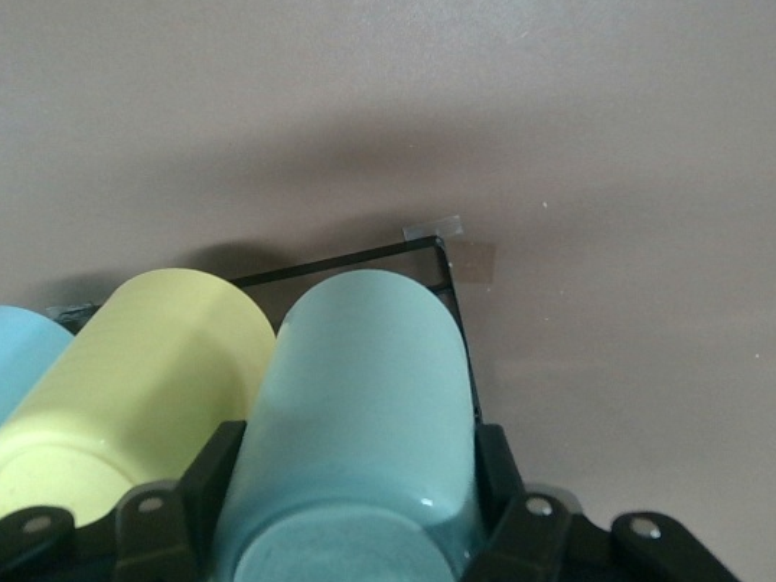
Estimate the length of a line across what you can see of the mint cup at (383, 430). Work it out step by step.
Real span ≈ 5.8 cm
Edge pixels: (245, 430), (475, 430)
Apparent span = 475 - 245 = 230 px
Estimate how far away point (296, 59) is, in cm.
26.7
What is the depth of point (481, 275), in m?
0.30
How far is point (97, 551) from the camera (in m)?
0.11
